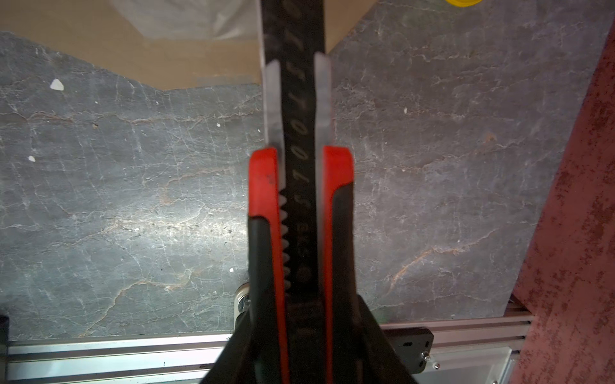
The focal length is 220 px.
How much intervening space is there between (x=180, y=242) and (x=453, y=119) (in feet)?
1.109

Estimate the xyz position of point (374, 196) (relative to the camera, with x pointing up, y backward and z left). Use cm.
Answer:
(-1.1, -26.2, -8.6)

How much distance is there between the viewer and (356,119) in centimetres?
23.7

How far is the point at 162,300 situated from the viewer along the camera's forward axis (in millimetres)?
235

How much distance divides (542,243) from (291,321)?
52.7 centimetres

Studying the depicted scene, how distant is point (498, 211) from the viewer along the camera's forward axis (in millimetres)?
311

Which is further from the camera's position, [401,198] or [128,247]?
[401,198]

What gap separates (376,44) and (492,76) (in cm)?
15.7

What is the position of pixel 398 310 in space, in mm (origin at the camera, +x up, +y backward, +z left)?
(-178, -330, -146)

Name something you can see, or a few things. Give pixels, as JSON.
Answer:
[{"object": "knife", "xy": [301, 186]}]

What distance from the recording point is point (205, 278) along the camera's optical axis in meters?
0.240

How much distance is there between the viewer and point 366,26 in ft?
0.714

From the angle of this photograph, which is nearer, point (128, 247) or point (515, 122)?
point (128, 247)

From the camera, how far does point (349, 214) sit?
0.061 m

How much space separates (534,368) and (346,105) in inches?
21.22

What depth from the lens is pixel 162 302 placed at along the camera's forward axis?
0.772 feet

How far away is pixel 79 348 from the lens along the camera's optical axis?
0.746ft

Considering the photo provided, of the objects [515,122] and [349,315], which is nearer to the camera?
[349,315]
